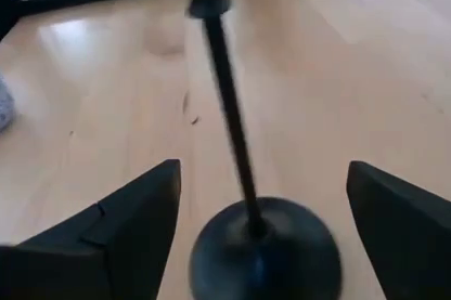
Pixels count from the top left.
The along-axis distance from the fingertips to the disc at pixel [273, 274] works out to 1.7 cm.
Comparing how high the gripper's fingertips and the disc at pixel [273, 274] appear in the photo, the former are higher.
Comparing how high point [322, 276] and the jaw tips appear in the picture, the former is lower.
